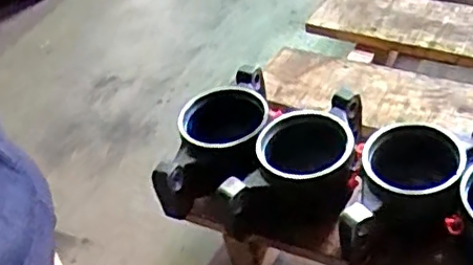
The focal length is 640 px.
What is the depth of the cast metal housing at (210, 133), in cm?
81.7
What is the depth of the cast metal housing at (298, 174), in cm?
78.5
